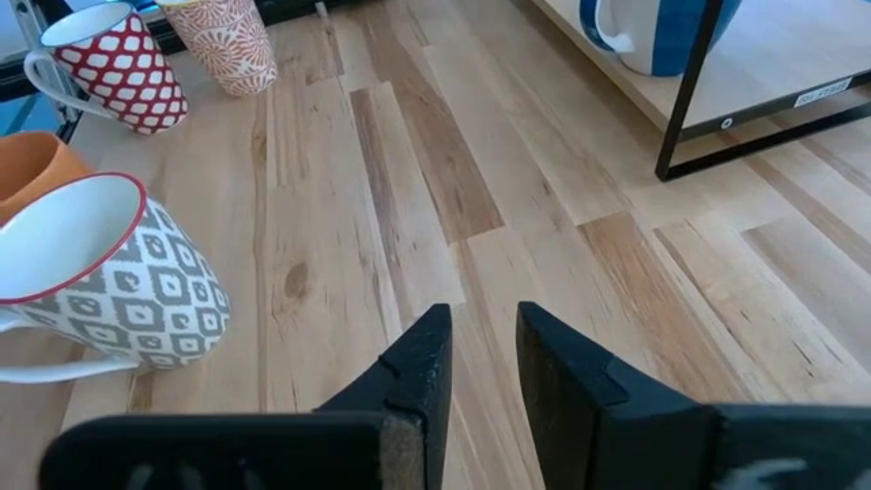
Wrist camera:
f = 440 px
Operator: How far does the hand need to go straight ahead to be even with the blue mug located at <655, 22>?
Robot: Around 8.4 inches
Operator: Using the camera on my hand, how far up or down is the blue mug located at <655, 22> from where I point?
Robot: Up: 3.6 inches
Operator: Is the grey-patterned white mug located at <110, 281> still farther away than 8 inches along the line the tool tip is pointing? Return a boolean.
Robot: False
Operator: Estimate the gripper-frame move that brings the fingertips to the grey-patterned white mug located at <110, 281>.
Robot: Left: 6.8 inches, down: 1.4 inches, forward: 3.8 inches
